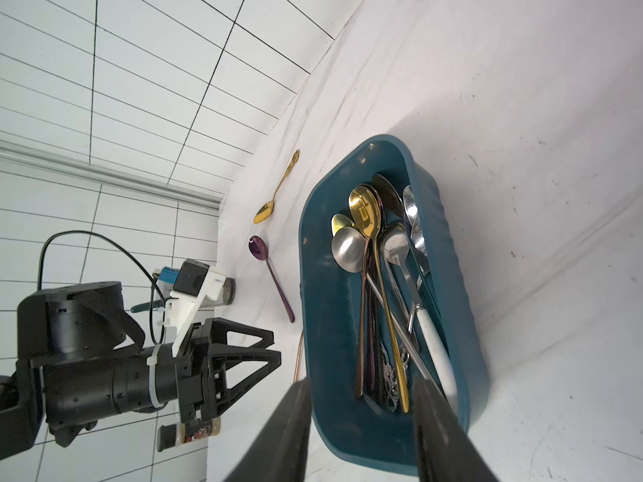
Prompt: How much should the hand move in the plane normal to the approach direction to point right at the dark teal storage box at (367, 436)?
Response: 0.5 centimetres right, 16.5 centimetres down.

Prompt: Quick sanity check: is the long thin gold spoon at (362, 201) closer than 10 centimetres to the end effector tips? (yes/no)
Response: no

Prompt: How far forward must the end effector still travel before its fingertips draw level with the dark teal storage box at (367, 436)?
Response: Approx. 8.0 centimetres.

